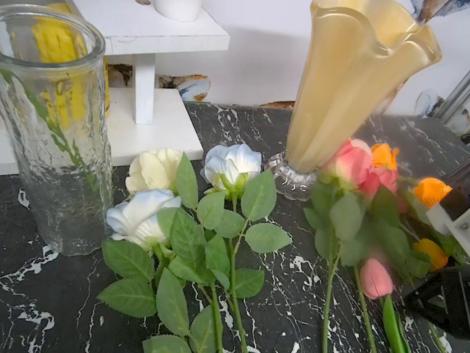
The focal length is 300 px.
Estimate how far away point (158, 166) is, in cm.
36.1
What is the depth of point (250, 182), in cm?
38.0
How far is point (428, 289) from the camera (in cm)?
36.6
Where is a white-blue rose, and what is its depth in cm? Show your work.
Position in the image: (133, 219)
Edges: (133, 242), (149, 190)
Span in the image = √((149 - 133)² + (242 - 190)²) = 54 px
Actual span ≈ 5.3 cm
Depth = focal length · actual span / span in the image = 300 · 5.3 / 54 = 29.4 cm
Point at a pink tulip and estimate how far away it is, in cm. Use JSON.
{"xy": [376, 277], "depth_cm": 35.8}
